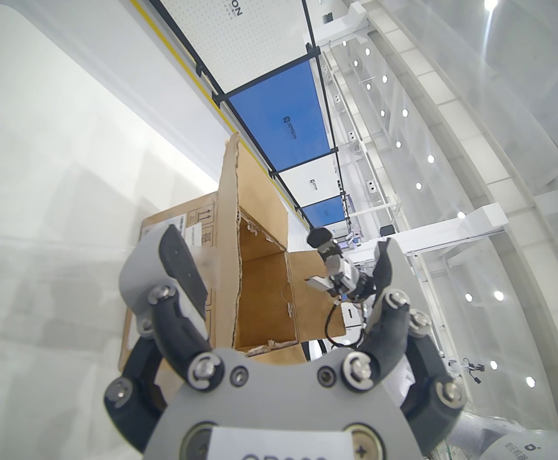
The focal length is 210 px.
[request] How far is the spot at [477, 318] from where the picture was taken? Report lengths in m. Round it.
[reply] 4.8 m.
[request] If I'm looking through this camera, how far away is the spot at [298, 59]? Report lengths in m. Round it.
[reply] 1.9 m.
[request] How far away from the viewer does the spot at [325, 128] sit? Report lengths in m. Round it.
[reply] 2.7 m.
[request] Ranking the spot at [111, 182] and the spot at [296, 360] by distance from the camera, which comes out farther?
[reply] The spot at [296, 360].
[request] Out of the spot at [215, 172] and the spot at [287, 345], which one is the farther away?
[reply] The spot at [215, 172].
